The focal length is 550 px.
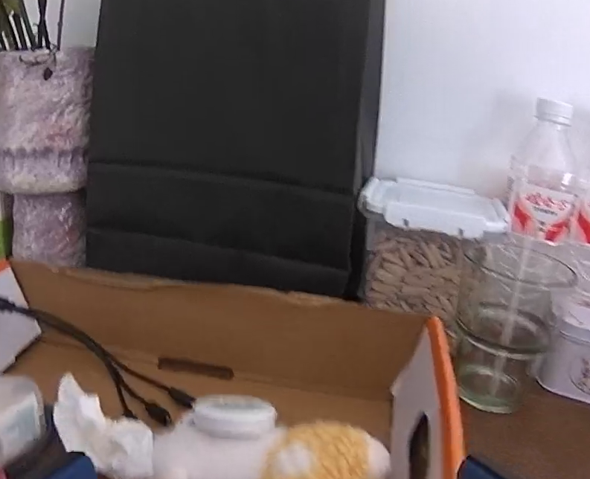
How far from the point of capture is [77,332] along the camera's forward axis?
0.39m

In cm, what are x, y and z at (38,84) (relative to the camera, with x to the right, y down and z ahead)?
(-24.7, -16.0, 48.7)

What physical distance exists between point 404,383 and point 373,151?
0.24 m

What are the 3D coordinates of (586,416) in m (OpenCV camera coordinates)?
(0.235, 0.132, 0.380)

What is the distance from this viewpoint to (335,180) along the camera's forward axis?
439 millimetres

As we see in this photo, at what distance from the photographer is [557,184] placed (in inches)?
17.76

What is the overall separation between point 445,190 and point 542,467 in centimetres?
27.2

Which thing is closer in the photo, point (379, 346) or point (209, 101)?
point (379, 346)

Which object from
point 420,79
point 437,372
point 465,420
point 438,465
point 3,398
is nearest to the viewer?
point 438,465

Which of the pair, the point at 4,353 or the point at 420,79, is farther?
the point at 420,79

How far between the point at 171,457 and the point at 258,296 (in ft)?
0.51

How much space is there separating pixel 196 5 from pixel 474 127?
0.28 meters

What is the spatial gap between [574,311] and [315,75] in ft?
0.94

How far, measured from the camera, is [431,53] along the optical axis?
50.2 centimetres

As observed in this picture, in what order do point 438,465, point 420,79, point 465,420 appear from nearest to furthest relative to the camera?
point 438,465 → point 465,420 → point 420,79

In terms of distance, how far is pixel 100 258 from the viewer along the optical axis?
20.59 inches

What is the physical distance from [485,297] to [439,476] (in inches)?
7.43

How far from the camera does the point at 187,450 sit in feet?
0.79

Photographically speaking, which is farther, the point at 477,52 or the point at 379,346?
the point at 477,52

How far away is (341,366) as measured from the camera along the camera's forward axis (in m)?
0.38

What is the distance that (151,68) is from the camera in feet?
1.53

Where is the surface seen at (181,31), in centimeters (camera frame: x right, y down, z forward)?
(-9.6, -18.4, 45.2)

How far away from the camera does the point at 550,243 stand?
45.6 cm
